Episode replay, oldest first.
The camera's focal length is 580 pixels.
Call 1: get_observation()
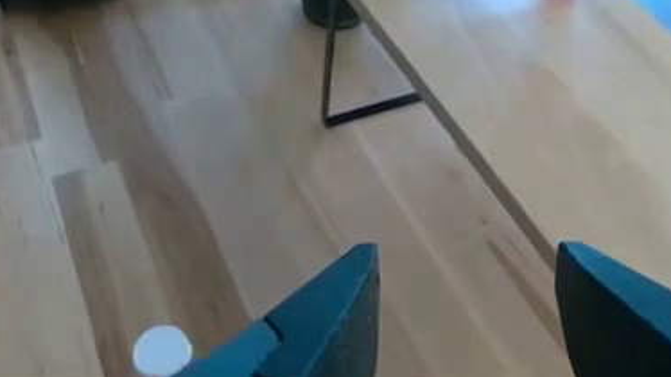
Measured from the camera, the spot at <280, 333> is 7.2cm away.
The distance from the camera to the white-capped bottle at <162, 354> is 31.4cm.
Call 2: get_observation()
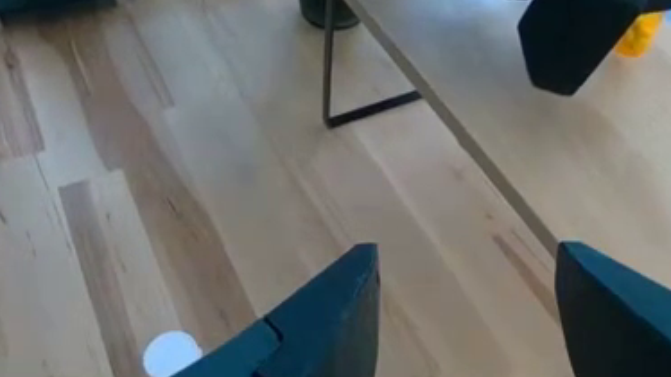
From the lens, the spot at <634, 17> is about 24.7cm away.
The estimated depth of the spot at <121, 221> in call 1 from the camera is 43.3cm.
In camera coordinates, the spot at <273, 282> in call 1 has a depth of 41.0cm.
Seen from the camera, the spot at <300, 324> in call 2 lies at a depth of 7.5cm.
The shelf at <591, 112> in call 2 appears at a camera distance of 31.2cm.
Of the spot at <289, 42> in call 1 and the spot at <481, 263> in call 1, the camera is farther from the spot at <289, 42> in call 1.
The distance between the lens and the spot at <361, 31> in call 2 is 58.2cm.
